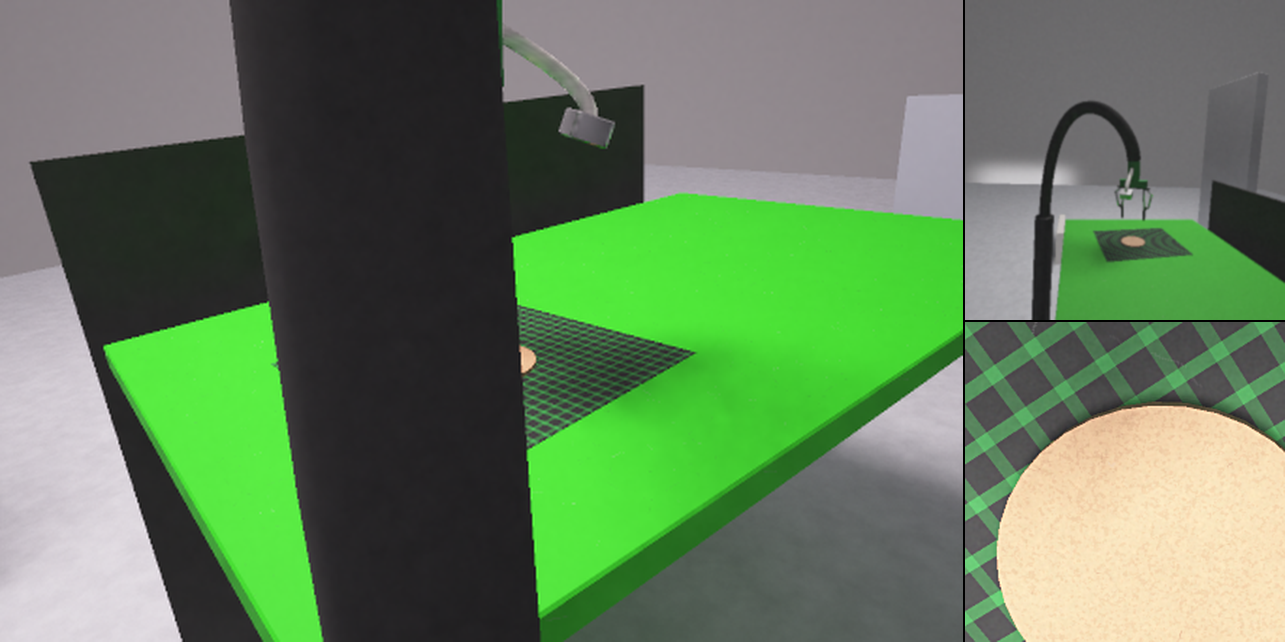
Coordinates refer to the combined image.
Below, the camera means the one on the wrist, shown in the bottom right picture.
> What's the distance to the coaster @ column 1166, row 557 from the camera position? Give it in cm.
21.7 centimeters.
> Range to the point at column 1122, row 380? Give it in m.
0.206 meters.
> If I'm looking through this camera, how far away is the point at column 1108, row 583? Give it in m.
0.222 meters.
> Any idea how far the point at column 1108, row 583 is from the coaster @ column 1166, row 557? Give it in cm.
1.8 centimeters.
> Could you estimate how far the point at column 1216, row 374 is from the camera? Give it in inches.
8.0 inches.
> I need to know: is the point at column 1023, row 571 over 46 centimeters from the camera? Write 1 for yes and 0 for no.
0
